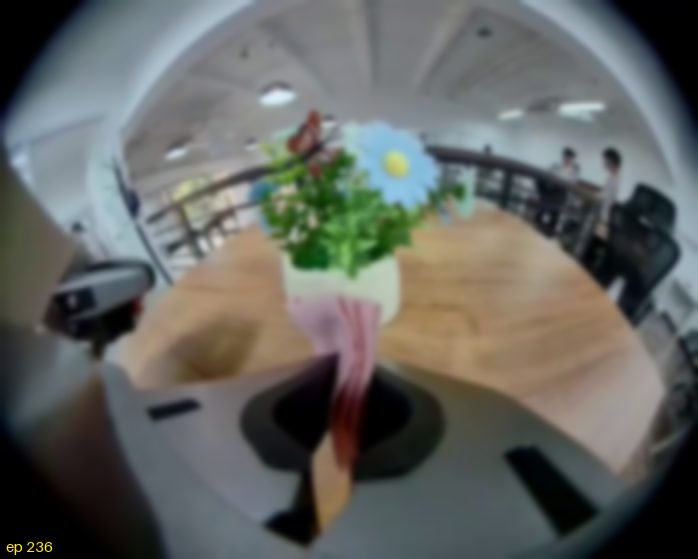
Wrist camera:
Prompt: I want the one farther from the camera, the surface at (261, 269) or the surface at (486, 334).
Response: Out of the surface at (261, 269) and the surface at (486, 334), the one further from the camera is the surface at (261, 269).

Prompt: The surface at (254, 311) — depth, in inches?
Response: Judging by eye, the surface at (254, 311) is 7.7 inches from the camera.

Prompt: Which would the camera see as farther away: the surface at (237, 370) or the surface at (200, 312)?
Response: Of the surface at (237, 370) and the surface at (200, 312), the more distant from the viewpoint is the surface at (200, 312).

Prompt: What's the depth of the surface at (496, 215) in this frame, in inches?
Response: The distance between the lens and the surface at (496, 215) is 17.7 inches.

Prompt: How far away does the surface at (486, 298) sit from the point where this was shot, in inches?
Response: The camera sees the surface at (486, 298) at a depth of 7.2 inches.

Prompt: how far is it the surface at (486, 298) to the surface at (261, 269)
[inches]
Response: The surface at (486, 298) and the surface at (261, 269) sit about 14.0 inches from each other.

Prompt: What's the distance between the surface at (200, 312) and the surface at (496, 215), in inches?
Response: Measured in 3D, the distance from the surface at (200, 312) to the surface at (496, 215) is 32.5 inches.

